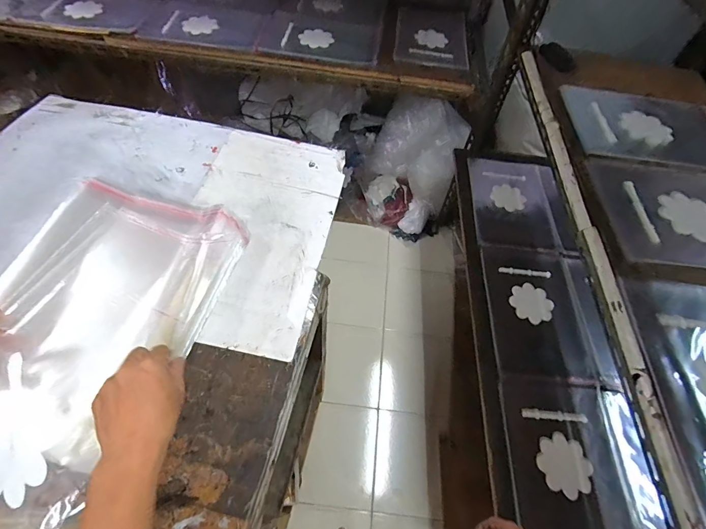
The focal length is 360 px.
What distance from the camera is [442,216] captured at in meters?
1.72

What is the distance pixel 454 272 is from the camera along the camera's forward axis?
1.65 metres

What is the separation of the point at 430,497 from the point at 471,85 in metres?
1.36

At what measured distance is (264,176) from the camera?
2.425ft

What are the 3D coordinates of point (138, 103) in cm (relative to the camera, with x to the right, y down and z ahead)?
(-113.3, -85.1, 193.1)

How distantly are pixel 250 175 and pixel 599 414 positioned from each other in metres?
0.96

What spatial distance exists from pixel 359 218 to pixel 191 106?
3.471ft

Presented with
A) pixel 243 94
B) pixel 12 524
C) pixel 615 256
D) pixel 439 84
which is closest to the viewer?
pixel 12 524

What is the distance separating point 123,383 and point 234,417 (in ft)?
0.57

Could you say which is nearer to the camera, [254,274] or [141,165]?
[254,274]

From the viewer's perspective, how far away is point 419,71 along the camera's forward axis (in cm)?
130.1

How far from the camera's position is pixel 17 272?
52.9 cm

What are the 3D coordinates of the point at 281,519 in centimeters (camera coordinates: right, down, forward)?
(-19.5, 69.6, 99.4)

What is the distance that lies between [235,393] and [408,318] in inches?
46.12

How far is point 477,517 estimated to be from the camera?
1.11 metres

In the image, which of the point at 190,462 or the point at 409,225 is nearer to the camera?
the point at 190,462

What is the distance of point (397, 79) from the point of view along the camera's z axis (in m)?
1.23

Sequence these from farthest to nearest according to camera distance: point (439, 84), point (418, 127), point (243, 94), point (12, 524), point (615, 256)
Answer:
1. point (243, 94)
2. point (418, 127)
3. point (439, 84)
4. point (615, 256)
5. point (12, 524)

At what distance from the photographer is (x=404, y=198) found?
1766 mm

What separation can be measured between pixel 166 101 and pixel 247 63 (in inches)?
37.75

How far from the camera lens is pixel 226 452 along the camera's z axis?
18.64 inches

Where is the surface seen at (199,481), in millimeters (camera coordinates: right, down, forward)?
(-190, 269, 454)

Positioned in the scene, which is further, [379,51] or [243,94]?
[243,94]
